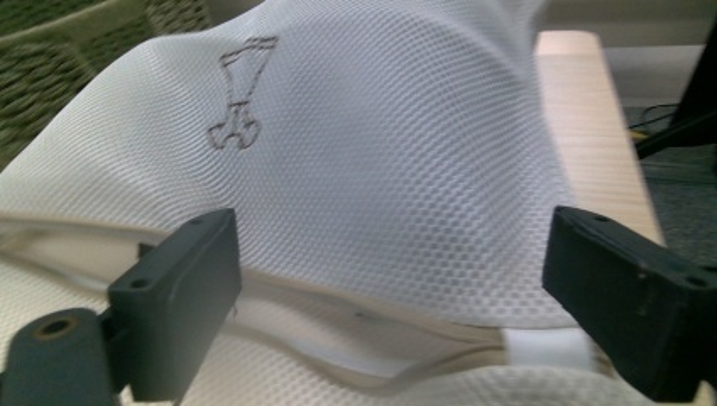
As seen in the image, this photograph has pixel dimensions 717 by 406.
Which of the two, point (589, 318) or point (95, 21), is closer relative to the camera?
point (589, 318)

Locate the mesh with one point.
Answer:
[381, 153]

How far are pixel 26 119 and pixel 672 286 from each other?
353mm

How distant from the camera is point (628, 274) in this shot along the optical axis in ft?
0.23

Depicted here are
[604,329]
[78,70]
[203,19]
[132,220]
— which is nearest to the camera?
[604,329]

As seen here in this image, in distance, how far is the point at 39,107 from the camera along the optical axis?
0.26 meters

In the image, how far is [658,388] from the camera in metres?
0.07

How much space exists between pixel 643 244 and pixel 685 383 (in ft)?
0.08

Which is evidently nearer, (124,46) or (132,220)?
(132,220)

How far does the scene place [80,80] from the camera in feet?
0.94

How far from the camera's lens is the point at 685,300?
0.197 ft

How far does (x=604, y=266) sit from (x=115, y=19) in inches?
15.20

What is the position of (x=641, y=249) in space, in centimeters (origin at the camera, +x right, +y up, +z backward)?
(5.6, -0.9, -7.2)

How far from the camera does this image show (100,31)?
298mm

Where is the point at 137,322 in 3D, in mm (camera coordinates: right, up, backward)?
(-38, -21, -63)

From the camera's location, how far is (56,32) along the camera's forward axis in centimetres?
26.8

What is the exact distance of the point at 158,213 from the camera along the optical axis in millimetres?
175
